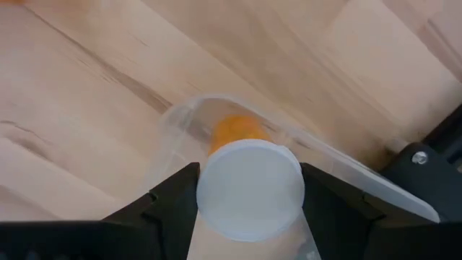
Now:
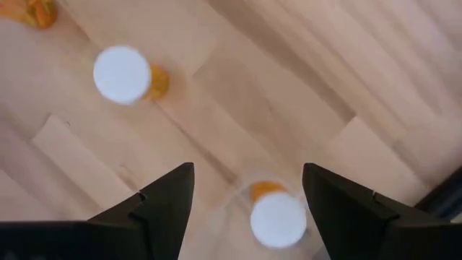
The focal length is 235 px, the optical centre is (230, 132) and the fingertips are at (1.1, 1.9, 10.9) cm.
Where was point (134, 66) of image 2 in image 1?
out of view
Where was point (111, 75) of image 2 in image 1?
out of view
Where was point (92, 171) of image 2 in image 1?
out of view
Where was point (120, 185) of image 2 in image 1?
[21, 152]
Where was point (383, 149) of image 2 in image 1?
[405, 36]
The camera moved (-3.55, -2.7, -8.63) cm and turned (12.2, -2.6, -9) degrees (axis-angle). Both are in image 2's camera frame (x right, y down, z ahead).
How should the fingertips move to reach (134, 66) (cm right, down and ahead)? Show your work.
Same point in image 1: out of view, so can't triangulate
Depth by eye ≈ 18.3 cm
Right of the camera = (x - centre x) × depth / focal length = (134 - 230) × 18.3 / 235 = -7.5 cm
Down from the camera = (y - centre y) × depth / focal length = (66 - 132) × 18.3 / 235 = -5.1 cm
From the fingertips = (right, down, depth) - fingertips = (-7.5, -5.1, 18.3) - (1.1, 1.9, 10.9) = (-8.6, -7.0, 7.4) cm
Would closing now pinch that exact spot? no
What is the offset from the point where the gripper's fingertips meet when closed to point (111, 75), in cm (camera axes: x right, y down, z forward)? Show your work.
Same point in image 1: out of view, so can't triangulate
Depth by eye ≈ 18.5 cm
Right of the camera = (x - centre x) × depth / focal length = (111 - 230) × 18.5 / 235 = -9.4 cm
Down from the camera = (y - centre y) × depth / focal length = (75 - 132) × 18.5 / 235 = -4.5 cm
From the fingertips = (right, down, depth) - fingertips = (-9.4, -4.5, 18.5) - (1.1, 1.9, 10.9) = (-10.5, -6.4, 7.6) cm
Would closing now pinch that exact spot? no
